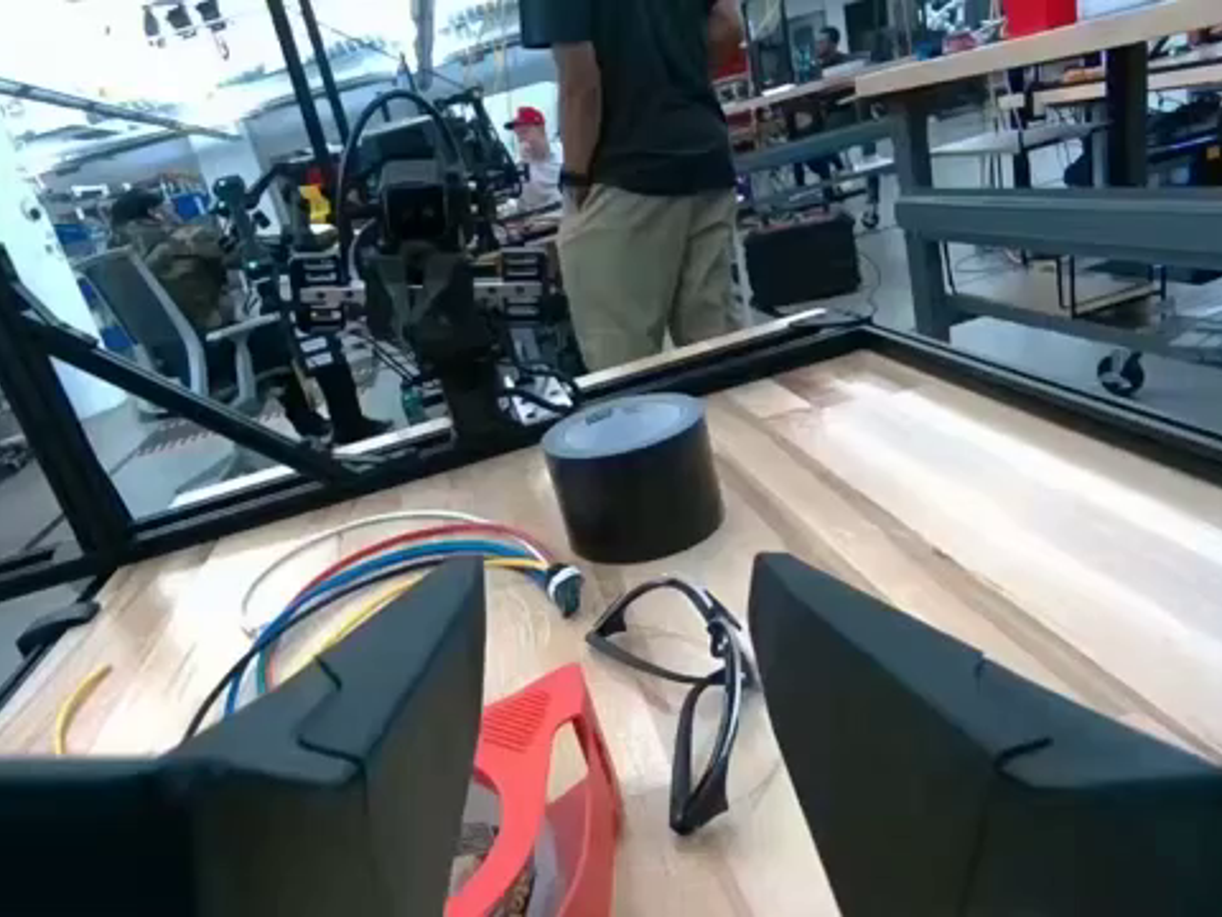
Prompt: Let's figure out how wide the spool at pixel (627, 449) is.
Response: About 9.8 cm across.

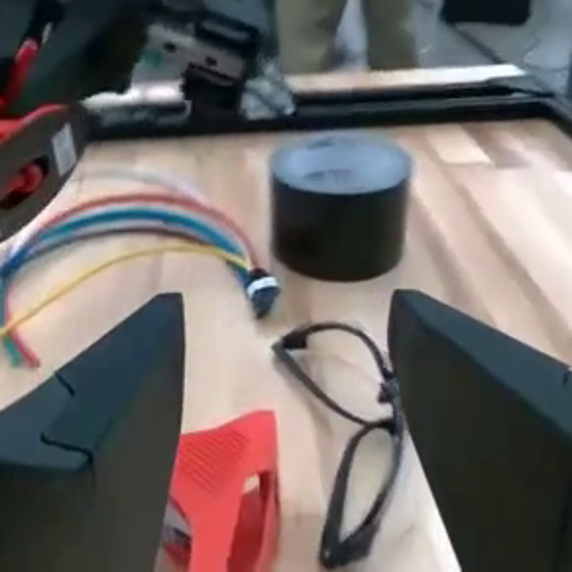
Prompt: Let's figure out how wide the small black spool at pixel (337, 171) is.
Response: About 9.5 cm across.

